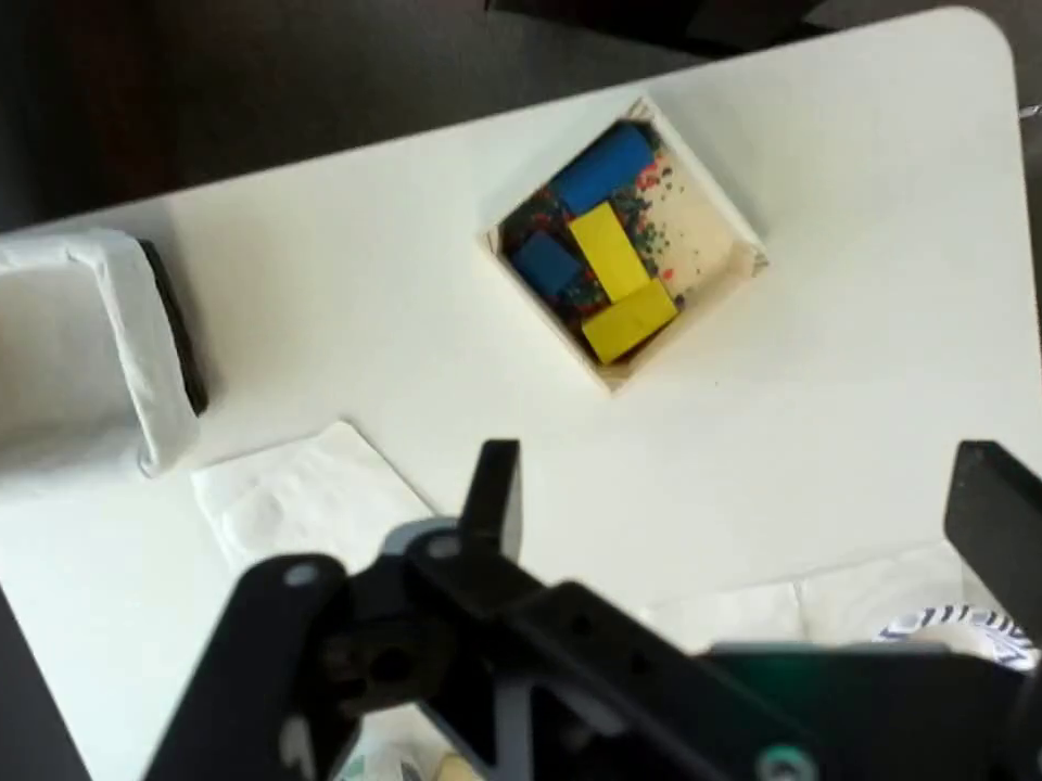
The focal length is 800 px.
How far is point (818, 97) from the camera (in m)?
0.501
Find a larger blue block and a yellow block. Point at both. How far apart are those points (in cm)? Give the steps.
Larger blue block: pixel (607, 166), depth ~ 48.2 cm
Yellow block: pixel (598, 229), depth ~ 50.1 cm
Difference in the image plane ~ 3.5 cm
Depth difference = 50.1 - 48.2 = 1.9 cm
Total distance = sqrt(difference in the image plane**2 + depth difference**2) = sqrt(3.5**2 + 1.9**2) = 4.0 cm
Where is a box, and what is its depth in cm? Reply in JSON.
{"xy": [699, 247], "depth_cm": 52.3}
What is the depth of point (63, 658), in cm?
59.4
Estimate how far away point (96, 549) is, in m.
0.572
